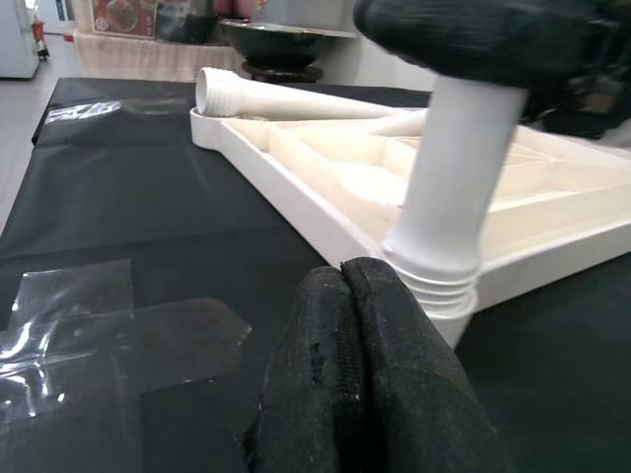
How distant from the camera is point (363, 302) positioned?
7.5cm

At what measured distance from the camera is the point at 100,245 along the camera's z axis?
0.246 metres

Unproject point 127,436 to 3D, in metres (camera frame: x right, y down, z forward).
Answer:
(-0.071, 0.074, 0.148)

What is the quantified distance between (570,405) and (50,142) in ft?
1.437

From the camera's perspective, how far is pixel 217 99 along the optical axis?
15.52 inches

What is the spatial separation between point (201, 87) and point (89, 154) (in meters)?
0.124

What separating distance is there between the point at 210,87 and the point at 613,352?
37.7cm

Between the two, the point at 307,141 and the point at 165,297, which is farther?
the point at 307,141

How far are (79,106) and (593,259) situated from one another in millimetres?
532

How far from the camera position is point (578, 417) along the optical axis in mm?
182

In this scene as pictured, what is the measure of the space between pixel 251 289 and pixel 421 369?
6.95 inches

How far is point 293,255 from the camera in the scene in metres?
0.258

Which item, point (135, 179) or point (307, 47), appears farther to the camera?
point (307, 47)

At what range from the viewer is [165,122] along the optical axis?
1.469 feet

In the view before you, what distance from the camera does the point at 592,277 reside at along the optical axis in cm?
28.0

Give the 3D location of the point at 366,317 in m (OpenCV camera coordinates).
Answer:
(0.008, 0.014, 0.071)

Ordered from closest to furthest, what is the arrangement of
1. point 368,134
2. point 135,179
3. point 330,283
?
1. point 330,283
2. point 135,179
3. point 368,134

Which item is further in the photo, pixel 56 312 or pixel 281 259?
pixel 281 259

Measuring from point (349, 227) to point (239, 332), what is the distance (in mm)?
84

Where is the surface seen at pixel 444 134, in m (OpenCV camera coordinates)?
(0.046, -0.037, 0.147)

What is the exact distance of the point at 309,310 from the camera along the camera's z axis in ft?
0.237

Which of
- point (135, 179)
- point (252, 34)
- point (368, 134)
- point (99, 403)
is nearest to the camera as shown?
point (99, 403)

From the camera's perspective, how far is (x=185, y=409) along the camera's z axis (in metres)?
0.161
